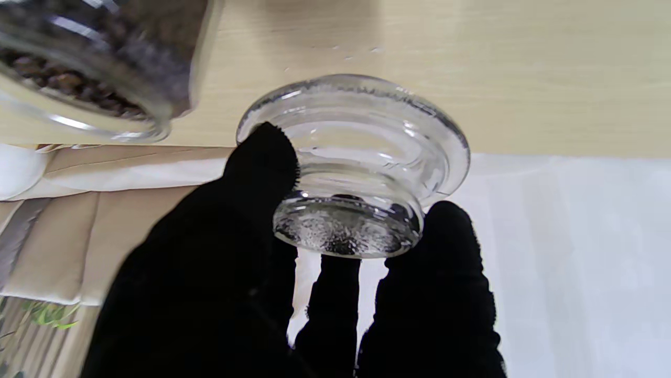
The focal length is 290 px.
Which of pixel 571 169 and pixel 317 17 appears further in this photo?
pixel 571 169

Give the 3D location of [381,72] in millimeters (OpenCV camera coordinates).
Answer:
(59, -126, 295)

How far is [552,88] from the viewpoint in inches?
11.67

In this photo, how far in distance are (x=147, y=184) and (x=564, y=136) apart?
677 millimetres

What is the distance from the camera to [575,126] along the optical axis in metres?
0.352

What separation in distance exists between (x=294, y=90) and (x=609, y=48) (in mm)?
306

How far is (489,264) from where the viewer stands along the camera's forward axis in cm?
37.7

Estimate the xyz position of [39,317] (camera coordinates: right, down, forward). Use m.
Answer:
(-0.477, 0.207, 0.470)

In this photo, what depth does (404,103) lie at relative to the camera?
9.7 cm

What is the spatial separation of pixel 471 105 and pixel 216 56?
0.290 meters

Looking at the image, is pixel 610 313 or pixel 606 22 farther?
pixel 610 313

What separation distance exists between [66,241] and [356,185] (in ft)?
2.162

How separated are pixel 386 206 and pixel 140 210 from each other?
1.823ft

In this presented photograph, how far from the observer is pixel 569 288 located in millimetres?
354

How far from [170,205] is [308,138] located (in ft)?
1.612

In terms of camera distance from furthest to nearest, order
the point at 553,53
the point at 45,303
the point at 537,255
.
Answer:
the point at 45,303
the point at 537,255
the point at 553,53

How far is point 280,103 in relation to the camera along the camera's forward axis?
10.7cm

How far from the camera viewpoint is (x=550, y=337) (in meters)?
0.339

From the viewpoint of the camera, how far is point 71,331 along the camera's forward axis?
1.469ft

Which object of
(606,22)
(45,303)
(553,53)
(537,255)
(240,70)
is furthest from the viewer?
(45,303)

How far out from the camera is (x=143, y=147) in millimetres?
576

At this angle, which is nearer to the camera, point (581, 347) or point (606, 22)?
point (606, 22)

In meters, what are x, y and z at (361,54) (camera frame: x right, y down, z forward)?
(0.036, -0.134, 0.276)
